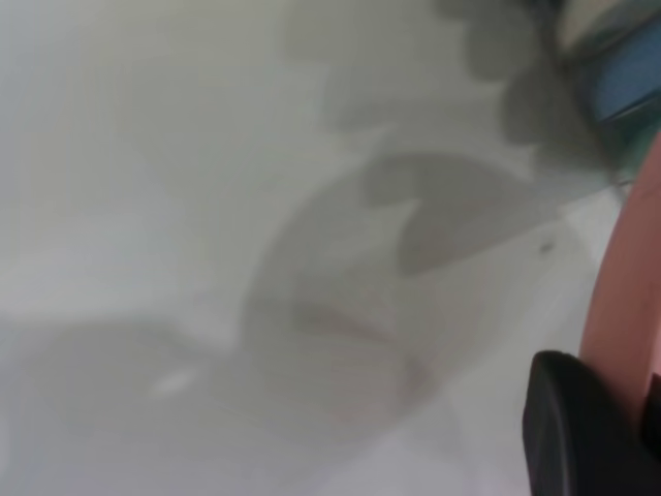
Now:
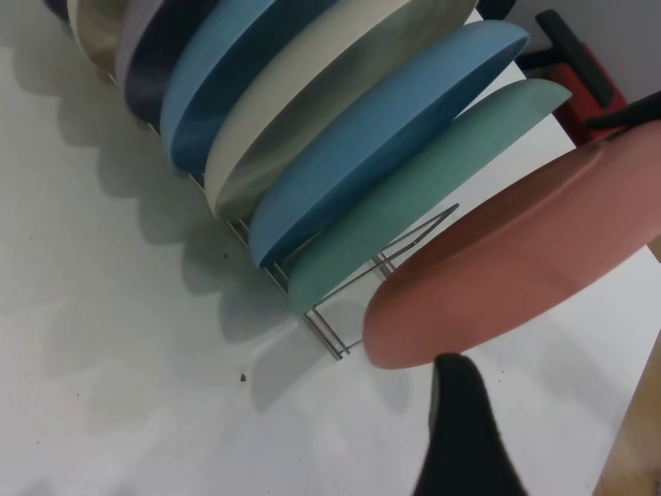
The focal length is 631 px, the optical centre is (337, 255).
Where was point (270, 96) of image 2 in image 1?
out of view
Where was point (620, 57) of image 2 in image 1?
out of view
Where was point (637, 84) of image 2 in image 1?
out of view
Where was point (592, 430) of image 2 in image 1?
out of view
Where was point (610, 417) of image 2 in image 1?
out of view
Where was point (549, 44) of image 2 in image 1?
out of view
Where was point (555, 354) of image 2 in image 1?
out of view
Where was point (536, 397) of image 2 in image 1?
out of view
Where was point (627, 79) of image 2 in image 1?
out of view
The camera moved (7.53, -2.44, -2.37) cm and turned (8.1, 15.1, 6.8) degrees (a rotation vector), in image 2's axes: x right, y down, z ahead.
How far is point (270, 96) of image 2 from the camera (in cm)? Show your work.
Match in image 1: out of view, so can't triangulate
Depth ≈ 27.8 cm
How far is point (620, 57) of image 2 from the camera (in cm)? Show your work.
Match in image 1: out of view, so can't triangulate
Depth ≈ 166.2 cm
